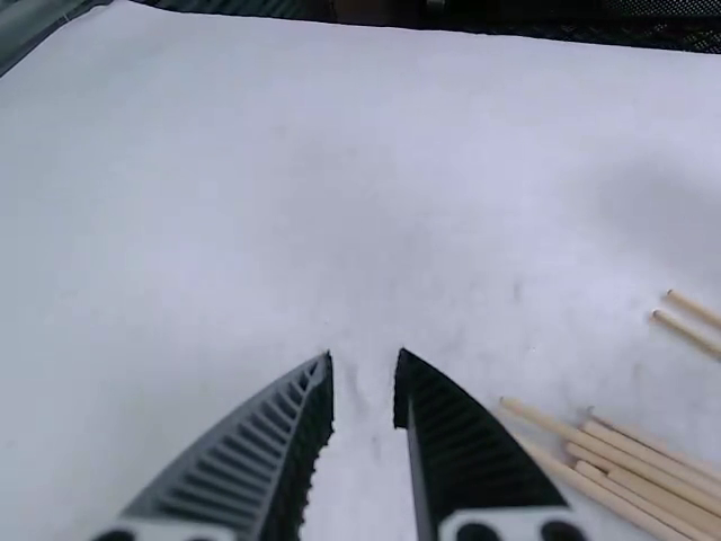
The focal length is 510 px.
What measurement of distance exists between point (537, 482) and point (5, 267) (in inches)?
12.94

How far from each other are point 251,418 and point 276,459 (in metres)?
0.014

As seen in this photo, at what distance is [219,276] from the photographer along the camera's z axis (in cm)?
28.6

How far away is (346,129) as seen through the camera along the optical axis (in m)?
0.364

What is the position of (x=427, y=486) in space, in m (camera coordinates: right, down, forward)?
(0.012, 0.037, 0.088)

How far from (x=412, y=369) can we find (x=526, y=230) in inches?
7.32

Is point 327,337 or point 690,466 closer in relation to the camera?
point 690,466

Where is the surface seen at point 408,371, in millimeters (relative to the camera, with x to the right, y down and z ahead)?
(12, 25, 126)

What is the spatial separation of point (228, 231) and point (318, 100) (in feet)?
0.466

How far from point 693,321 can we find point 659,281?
0.084ft

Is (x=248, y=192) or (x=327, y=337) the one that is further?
(x=248, y=192)

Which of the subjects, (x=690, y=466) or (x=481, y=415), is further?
(x=690, y=466)

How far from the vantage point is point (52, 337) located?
0.270 metres

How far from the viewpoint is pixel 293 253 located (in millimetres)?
292

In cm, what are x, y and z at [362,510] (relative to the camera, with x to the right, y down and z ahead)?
(0.1, 9.5, 20.3)

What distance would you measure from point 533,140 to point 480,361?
0.564 ft

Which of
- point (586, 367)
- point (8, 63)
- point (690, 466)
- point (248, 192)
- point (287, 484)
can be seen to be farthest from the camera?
point (8, 63)

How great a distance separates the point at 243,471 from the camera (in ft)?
0.295

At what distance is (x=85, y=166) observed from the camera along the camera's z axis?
1.181 ft

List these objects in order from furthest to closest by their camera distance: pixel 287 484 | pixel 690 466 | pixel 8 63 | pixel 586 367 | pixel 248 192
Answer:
pixel 8 63
pixel 248 192
pixel 586 367
pixel 690 466
pixel 287 484

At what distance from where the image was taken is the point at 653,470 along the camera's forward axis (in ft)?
0.658

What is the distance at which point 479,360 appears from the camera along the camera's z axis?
9.41 inches

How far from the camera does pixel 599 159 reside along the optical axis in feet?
1.046
